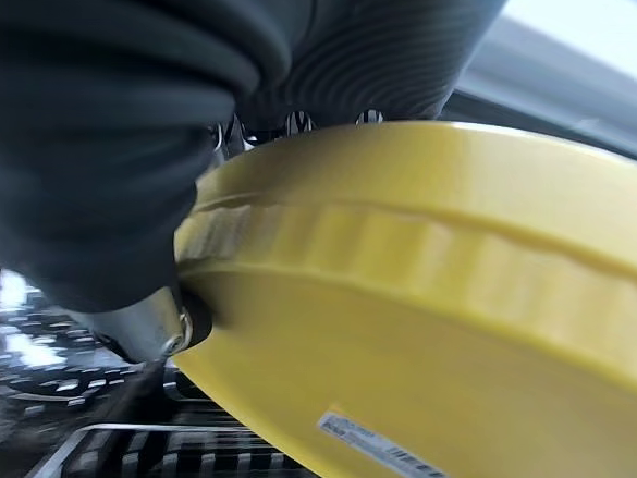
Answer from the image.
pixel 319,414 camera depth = 0.144 metres.
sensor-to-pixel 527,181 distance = 0.064 metres.
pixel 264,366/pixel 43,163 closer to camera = Pixel 43,163.
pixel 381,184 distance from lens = 0.070 metres.
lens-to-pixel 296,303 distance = 0.083 metres.
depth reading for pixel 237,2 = 0.047 metres.
